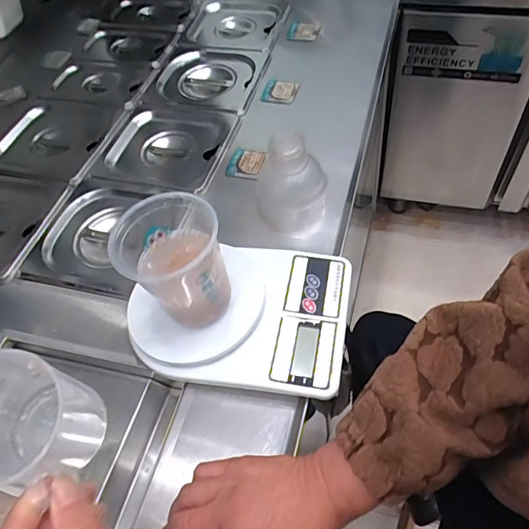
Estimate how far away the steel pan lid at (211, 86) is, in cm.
75.2
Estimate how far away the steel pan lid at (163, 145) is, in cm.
67.3
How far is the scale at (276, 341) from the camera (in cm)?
45.5
